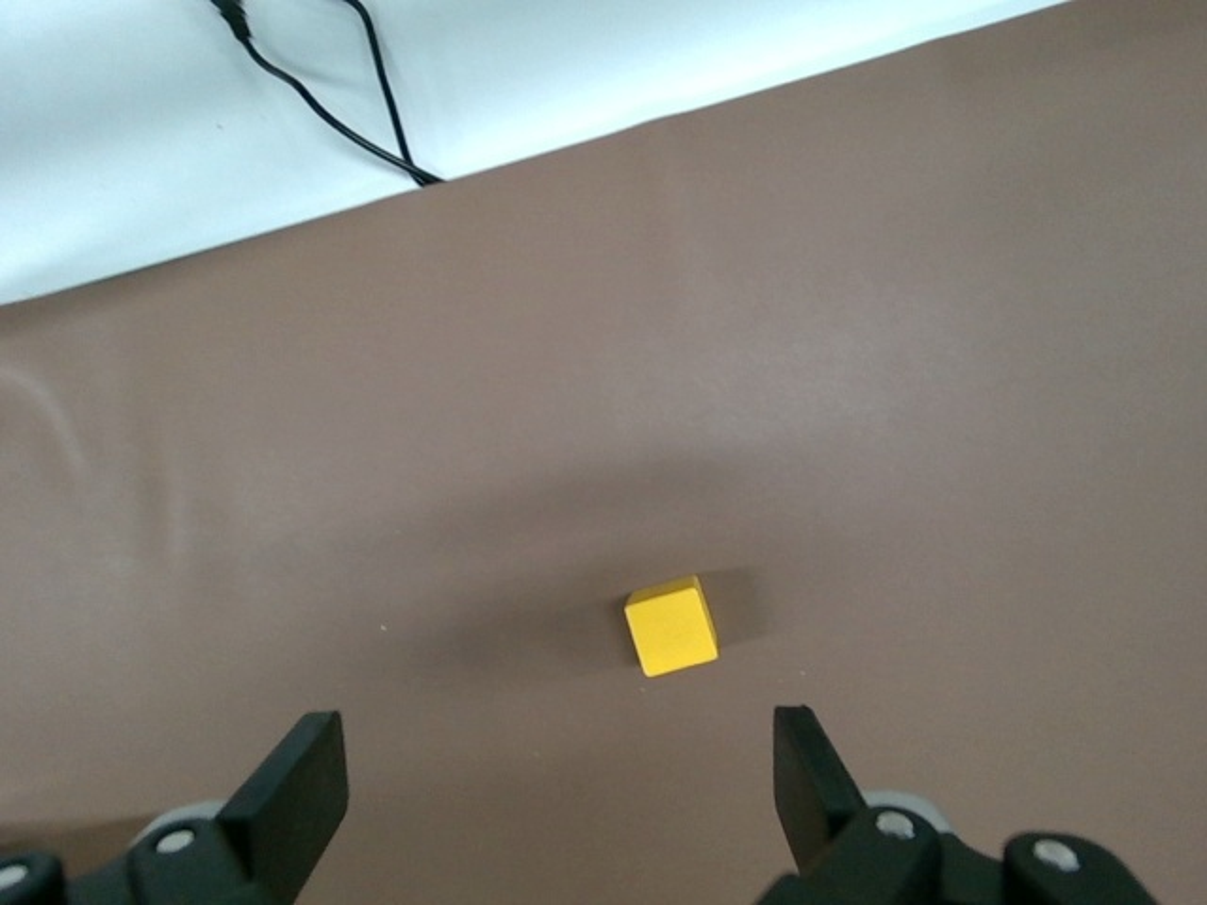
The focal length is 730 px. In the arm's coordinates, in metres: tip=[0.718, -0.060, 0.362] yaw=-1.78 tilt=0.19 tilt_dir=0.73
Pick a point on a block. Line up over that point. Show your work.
Block: at (672, 626)
Where the gripper would land: (665, 534)
Offset right in the image ≈ 0.007 m
Offset up in the image ≈ -0.056 m
Image right, in the arm's axes = (cos(yaw), sin(yaw)) = (cos(-1.78), sin(-1.78)) = (-0.208, -0.978)
Image up, in the arm's axes = (-sin(yaw), cos(yaw)) = (0.978, -0.208)
Move = offset right * image right + offset up * image up = 0.007 * (-0.208, -0.978) + (-0.056) * (0.978, -0.208) = (-0.056, 0.005) m
Target = tip + move = (0.718, -0.060) + (-0.056, 0.005) = (0.662, -0.055) m
Length of the move = sqrt((-0.056)^2 + 0.005^2) = 0.056 m
Lined up to begin with (within 0.02 m)? 0.056 >= 0.02, so no
